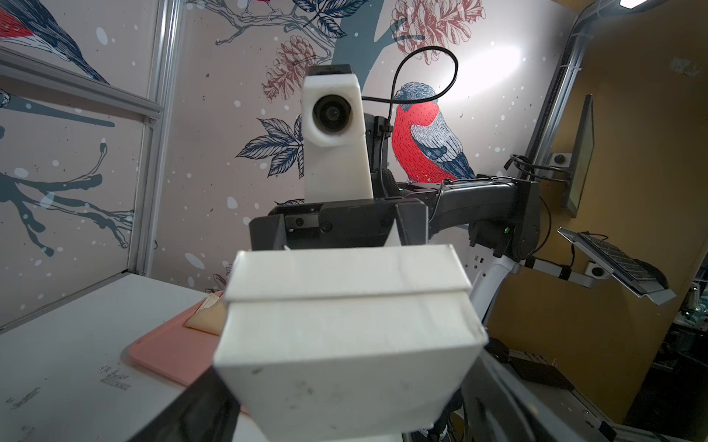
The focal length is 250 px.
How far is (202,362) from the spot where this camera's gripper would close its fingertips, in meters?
0.509

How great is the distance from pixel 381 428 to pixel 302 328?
0.060m

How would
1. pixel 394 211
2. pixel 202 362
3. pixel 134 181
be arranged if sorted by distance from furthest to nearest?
1. pixel 134 181
2. pixel 202 362
3. pixel 394 211

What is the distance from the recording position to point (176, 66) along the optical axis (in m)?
0.649

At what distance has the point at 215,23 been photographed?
0.632 m

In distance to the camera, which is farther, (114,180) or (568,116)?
(568,116)

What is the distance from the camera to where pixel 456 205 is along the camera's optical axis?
32.2 centimetres

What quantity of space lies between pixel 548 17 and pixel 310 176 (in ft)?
2.812

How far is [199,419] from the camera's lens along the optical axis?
0.221ft

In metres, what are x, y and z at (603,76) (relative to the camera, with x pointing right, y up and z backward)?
(0.699, 0.365, -0.689)

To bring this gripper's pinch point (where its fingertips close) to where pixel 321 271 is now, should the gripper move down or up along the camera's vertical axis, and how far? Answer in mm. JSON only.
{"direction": "up", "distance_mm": 35}

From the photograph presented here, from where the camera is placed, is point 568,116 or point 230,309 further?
point 568,116

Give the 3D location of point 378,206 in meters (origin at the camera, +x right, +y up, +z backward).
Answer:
(0.017, 0.006, -0.162)

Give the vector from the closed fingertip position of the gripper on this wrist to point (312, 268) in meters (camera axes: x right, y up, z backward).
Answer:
(-0.012, 0.036, 0.019)

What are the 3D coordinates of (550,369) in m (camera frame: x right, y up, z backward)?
(0.594, -0.431, -0.742)

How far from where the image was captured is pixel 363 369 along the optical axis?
0.066 meters

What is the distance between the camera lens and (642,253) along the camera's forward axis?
776mm

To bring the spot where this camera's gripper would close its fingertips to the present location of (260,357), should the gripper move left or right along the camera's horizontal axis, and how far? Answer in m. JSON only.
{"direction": "left", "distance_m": 0.023}

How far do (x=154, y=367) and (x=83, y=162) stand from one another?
433 millimetres

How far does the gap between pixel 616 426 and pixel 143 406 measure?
3.184ft

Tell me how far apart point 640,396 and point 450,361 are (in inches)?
55.23

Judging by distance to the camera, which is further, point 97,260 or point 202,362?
point 97,260

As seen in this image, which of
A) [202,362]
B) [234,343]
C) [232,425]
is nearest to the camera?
[234,343]

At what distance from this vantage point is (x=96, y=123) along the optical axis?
0.530 metres

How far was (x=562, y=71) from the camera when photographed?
0.656 meters

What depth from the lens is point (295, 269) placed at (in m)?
0.076

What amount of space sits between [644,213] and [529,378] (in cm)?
59.4
